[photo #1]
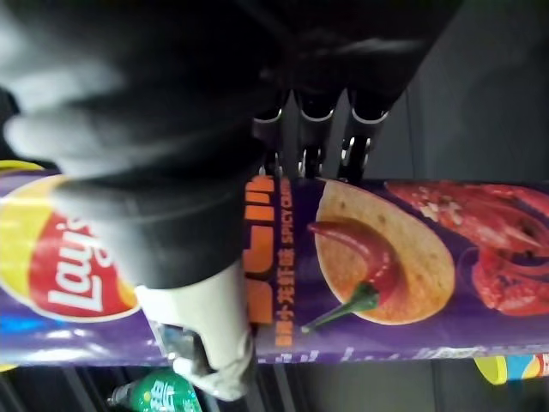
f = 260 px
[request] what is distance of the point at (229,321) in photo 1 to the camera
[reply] 6.8cm or so.
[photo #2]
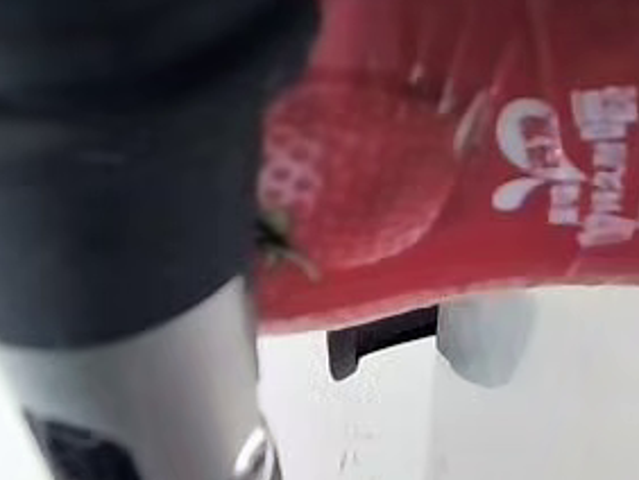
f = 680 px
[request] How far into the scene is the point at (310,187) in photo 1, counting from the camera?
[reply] Roughly 9.6cm from the viewpoint.
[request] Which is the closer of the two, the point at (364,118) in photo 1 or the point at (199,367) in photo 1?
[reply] The nearer one is the point at (199,367) in photo 1.
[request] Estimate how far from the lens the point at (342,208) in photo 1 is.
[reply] Close to 9.3cm.
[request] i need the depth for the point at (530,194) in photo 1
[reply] Its depth is about 10.1cm.
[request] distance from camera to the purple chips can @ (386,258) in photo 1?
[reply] It's roughly 8.8cm from the lens.
